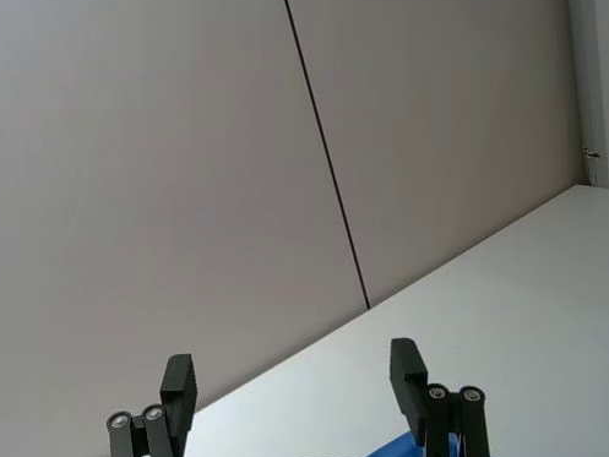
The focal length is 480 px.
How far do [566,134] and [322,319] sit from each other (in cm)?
49.4

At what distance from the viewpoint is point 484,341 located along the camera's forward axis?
0.51 metres

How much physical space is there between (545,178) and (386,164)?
0.32 metres

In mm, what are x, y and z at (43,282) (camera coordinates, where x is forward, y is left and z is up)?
(421, 234, -48)

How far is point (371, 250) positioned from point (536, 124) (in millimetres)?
335

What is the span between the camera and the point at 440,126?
627 mm

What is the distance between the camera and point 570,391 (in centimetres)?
42.9

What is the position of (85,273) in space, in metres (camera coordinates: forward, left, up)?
(0.438, 0.203, -0.042)

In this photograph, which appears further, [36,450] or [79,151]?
[36,450]

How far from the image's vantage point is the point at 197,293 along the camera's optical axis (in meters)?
0.50

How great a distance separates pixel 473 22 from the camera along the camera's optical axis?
2.038 ft

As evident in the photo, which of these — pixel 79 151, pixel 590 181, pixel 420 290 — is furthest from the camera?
pixel 590 181

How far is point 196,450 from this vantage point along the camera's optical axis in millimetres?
466

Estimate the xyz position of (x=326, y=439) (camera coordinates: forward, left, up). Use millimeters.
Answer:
(444, -19, -188)

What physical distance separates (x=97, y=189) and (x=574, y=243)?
0.58m

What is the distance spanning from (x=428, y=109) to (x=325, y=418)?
38.4 centimetres

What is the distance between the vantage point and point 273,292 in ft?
1.79

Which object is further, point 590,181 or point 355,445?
point 590,181

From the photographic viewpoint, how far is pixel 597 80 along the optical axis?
0.69m

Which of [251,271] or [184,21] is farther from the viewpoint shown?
[251,271]

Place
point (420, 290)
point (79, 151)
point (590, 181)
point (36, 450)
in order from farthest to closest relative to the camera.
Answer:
point (590, 181), point (420, 290), point (36, 450), point (79, 151)

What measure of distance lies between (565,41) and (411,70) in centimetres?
30.1

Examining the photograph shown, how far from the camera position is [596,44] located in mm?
677
